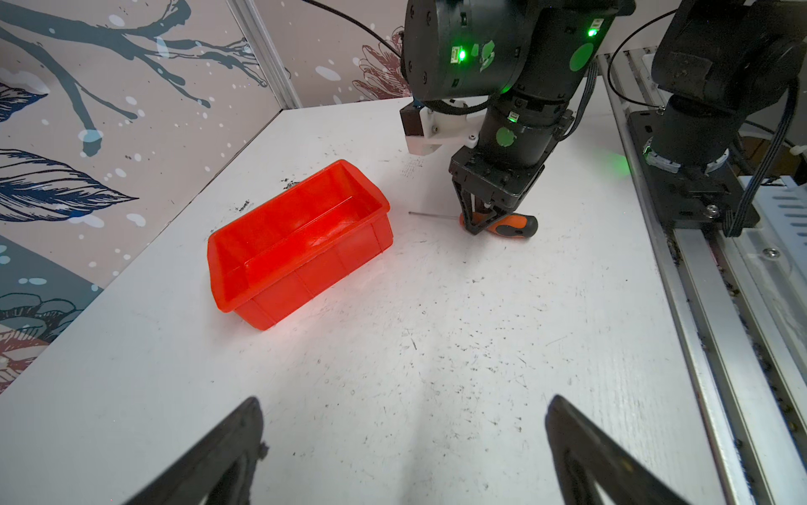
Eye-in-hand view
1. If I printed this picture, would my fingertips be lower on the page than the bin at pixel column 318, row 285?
yes
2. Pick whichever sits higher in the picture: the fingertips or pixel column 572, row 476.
the fingertips
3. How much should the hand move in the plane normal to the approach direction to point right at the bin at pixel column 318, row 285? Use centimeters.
left by 9.1 cm / down by 8.7 cm
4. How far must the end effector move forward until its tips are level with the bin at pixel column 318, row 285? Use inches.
7.8 in
